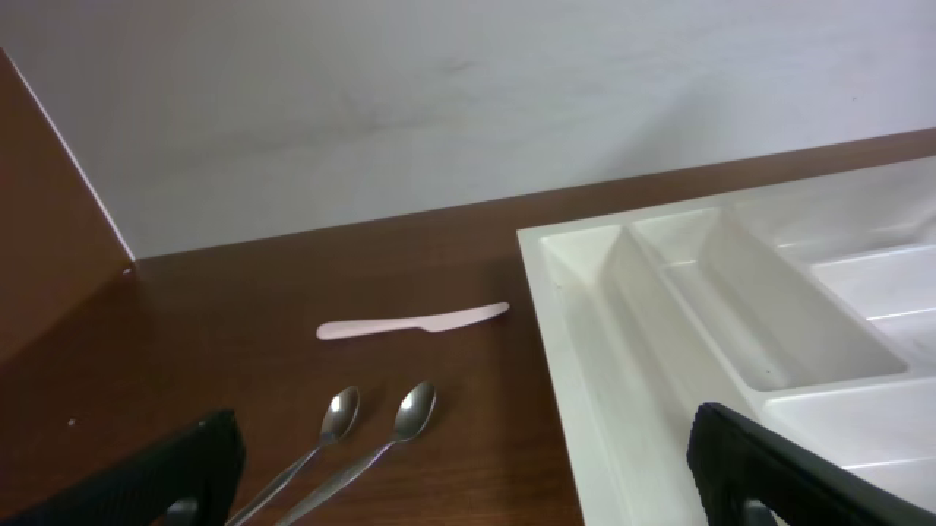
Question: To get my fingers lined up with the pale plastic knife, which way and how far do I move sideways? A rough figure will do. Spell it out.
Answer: Twenty-two millimetres to the left

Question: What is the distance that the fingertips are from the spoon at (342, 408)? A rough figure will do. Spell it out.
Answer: Two hundred sixty-two millimetres

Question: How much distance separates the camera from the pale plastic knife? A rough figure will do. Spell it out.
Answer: Four hundred eleven millimetres

